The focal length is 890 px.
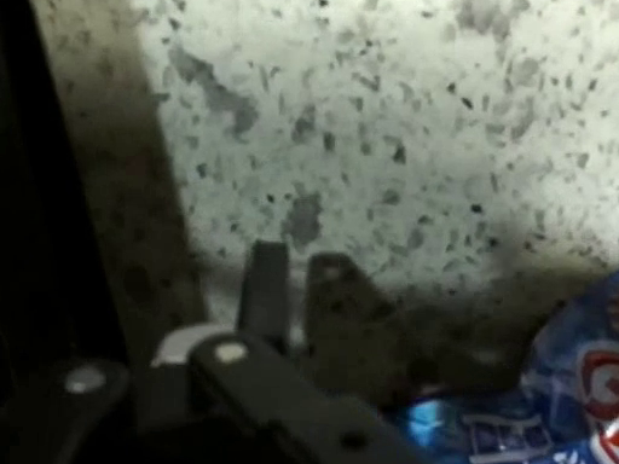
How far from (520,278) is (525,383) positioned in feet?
0.07

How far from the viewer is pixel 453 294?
192 mm

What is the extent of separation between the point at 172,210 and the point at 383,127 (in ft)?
0.15

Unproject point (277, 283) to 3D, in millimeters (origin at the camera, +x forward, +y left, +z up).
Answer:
(144, 5, -8)

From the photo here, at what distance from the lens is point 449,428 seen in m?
0.19

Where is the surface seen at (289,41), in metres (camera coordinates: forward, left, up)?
(0.179, 0.004, 0.039)

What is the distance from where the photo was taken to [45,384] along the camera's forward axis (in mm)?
113

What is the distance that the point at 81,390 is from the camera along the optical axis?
4.36 inches

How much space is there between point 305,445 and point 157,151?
101mm

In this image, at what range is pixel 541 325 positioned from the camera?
0.19 metres

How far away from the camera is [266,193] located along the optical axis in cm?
18.5

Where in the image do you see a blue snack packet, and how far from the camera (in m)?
[572, 399], 0.184 m

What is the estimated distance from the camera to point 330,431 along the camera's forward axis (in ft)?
0.32

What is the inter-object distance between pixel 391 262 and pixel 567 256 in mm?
39

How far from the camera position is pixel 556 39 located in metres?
0.18
